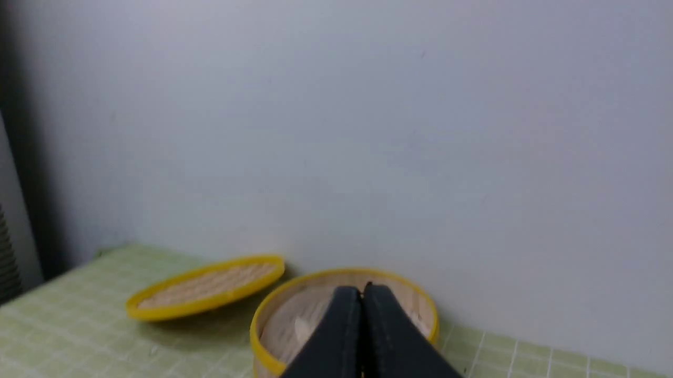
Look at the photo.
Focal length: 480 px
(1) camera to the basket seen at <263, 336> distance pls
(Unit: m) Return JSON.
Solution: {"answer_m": 0.660}
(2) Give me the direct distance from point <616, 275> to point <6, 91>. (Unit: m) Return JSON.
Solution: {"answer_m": 1.338}
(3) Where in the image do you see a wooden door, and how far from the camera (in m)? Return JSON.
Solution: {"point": null, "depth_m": null}
